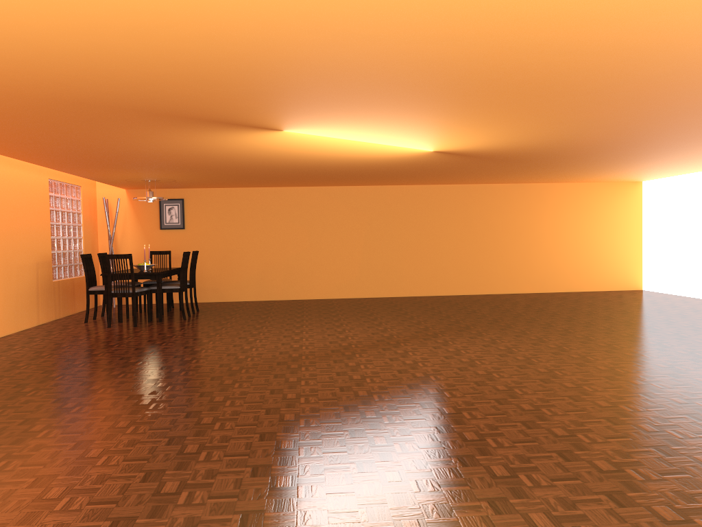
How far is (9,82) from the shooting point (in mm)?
2980

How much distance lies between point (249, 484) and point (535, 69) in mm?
2278

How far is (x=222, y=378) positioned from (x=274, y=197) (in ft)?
17.8

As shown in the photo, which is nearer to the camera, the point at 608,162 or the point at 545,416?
the point at 545,416

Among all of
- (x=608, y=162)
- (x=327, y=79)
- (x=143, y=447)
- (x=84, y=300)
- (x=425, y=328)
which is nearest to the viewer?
(x=143, y=447)

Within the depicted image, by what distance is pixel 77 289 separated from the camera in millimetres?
8149

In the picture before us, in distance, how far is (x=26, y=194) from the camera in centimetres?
674

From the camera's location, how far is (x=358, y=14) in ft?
7.11

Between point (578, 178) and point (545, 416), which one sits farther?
point (578, 178)

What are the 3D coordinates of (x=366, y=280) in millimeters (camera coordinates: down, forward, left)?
(258, 9345, -237)

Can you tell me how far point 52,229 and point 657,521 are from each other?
24.0 ft

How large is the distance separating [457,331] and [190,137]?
9.96 feet

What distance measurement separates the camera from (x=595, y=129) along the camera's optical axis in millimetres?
4677

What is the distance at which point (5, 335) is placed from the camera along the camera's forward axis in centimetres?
619

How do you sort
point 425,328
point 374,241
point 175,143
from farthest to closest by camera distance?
point 374,241
point 425,328
point 175,143

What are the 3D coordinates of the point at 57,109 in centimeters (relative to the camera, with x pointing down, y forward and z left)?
(-91, 359, 174)

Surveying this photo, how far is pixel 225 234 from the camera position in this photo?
30.0 ft

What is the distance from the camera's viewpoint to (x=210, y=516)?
2030 mm

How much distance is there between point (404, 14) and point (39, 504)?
7.13ft

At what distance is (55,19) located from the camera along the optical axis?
216cm

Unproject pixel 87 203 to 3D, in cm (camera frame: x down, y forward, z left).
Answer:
(-85, 862, 374)

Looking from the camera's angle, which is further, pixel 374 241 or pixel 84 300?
pixel 374 241

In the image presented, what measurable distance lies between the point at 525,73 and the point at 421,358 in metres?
2.32
